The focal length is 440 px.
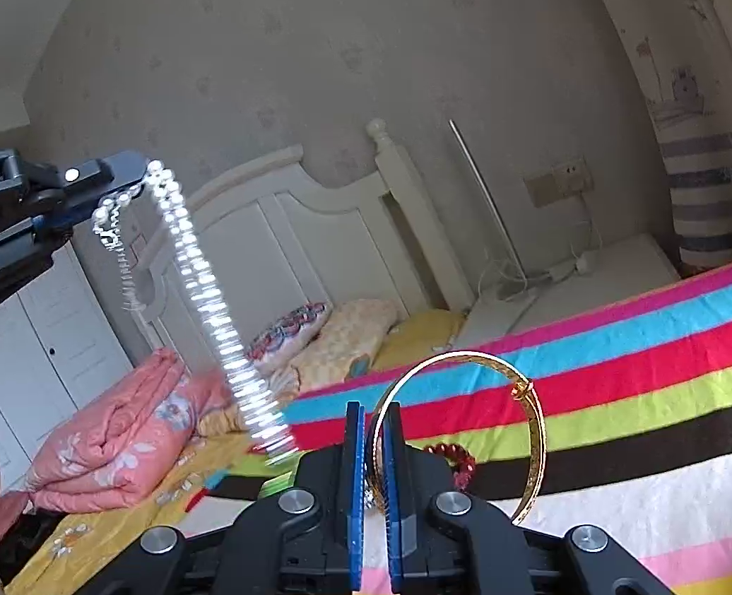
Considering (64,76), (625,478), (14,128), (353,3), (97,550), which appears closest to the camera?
(625,478)

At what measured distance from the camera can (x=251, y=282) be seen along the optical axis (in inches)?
58.71

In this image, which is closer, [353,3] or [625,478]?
[625,478]

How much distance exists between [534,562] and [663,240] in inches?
44.20

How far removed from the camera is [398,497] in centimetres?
8.2

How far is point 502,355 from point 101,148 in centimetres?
197.9

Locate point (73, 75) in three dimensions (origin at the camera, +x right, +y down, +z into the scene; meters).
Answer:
(-1.451, -1.117, 1.602)

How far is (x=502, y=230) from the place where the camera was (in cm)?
104.8

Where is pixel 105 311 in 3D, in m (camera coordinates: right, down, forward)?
(-1.432, 0.066, 2.096)

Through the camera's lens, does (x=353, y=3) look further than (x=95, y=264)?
No

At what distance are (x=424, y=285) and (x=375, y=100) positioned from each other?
21.07 inches

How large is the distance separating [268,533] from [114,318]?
2.411m

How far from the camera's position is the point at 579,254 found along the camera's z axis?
1023mm

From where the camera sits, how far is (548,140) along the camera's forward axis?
96.3 centimetres

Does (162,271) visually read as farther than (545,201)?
Yes

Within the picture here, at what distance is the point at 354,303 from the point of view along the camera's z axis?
50.38 inches

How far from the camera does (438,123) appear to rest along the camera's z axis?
106.5cm

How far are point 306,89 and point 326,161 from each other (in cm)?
23.1

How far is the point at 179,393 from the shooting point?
4.110ft

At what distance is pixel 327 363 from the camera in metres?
1.037

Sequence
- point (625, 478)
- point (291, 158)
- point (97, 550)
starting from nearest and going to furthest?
point (625, 478), point (97, 550), point (291, 158)

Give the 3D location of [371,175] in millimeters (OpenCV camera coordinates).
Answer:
(14, -333, 1162)

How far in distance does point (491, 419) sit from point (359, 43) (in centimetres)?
107.9
